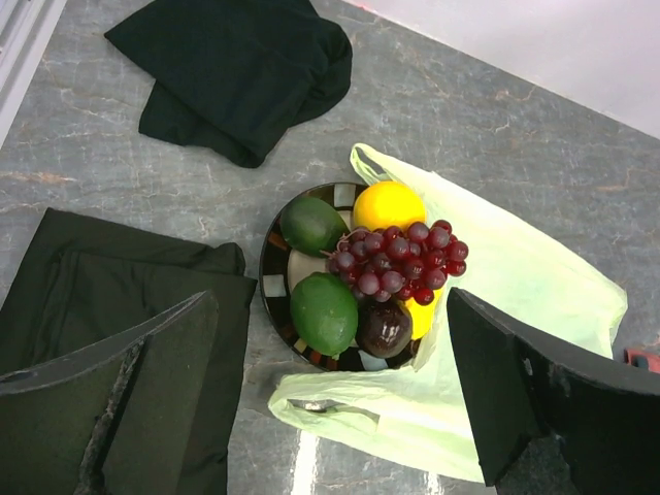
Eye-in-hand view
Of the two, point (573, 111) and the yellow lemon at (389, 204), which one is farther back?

point (573, 111)

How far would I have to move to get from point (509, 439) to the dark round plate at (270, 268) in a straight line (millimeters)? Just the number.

349

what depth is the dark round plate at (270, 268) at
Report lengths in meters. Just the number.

0.427

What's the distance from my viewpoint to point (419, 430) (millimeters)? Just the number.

426

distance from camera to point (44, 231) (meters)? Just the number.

0.373

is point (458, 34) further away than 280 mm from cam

Yes.

